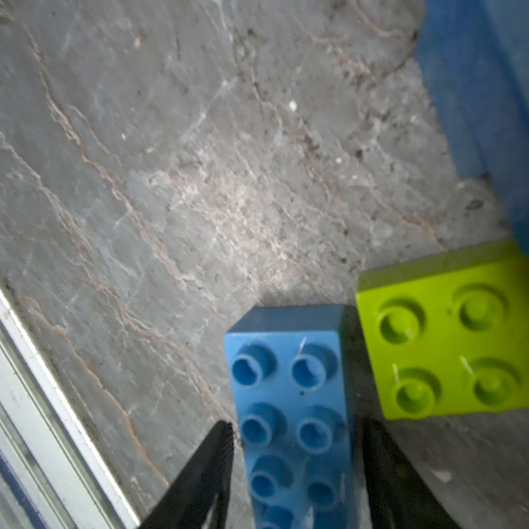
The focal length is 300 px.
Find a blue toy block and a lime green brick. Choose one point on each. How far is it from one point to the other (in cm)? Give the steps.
Blue toy block: at (287, 346), depth ≈ 8.0 cm
Lime green brick: at (483, 329), depth ≈ 6.3 cm
Gap in the image plane ≈ 4.3 cm
Depth gap = 8.0 - 6.3 = 1.7 cm
Straight-line distance = √(gap in the image plane² + depth gap²) = √(4.3² + 1.7²) = 4.6 cm
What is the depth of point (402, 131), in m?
0.08
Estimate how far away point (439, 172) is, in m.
0.08
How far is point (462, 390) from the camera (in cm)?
6.7
